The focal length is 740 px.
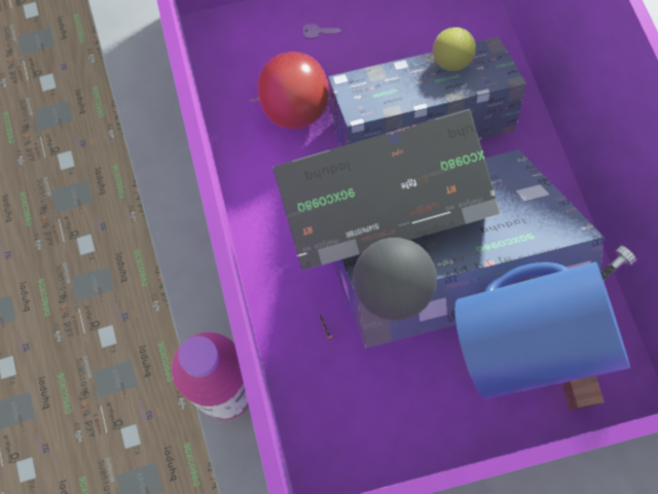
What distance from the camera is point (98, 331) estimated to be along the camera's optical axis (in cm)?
152.9

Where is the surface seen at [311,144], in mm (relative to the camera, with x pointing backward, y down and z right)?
(-835, -115, -20)

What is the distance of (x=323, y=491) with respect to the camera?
2.348 feet

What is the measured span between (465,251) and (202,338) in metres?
0.242

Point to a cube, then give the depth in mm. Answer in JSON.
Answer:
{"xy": [583, 393], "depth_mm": 725}

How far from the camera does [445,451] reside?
0.730 meters

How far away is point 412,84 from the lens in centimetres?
77.2

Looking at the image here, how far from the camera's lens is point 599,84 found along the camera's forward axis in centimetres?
72.6

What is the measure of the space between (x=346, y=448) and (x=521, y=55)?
1.608ft

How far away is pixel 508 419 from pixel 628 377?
0.425 ft

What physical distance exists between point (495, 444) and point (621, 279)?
216mm

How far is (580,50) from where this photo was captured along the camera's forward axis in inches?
29.39

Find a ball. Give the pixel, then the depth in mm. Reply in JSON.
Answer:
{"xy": [395, 279], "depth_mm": 568}

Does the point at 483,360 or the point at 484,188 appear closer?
the point at 483,360

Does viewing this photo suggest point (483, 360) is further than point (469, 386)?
No

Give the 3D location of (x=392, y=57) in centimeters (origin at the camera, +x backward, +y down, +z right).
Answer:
(-87.3, -22.1, 7.4)

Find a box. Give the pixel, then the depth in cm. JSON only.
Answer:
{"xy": [428, 95], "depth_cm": 76.2}

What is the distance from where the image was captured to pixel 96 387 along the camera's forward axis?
1492 millimetres

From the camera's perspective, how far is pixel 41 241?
1.591m
